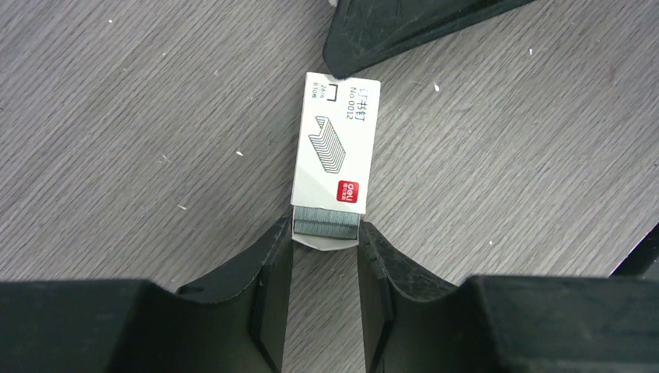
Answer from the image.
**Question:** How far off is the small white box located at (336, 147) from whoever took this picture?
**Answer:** It's roughly 13.6 centimeters from the lens.

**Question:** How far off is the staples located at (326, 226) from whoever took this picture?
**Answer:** It's roughly 13.6 centimeters from the lens.

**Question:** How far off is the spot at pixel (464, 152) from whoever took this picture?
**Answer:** It's roughly 15.8 centimeters from the lens.

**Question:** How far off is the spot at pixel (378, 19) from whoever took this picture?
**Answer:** It's roughly 11.3 centimeters from the lens.

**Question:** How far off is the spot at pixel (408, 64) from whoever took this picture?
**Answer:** It's roughly 15.5 centimeters from the lens.

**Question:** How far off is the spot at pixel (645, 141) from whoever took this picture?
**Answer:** It's roughly 16.5 centimeters from the lens.

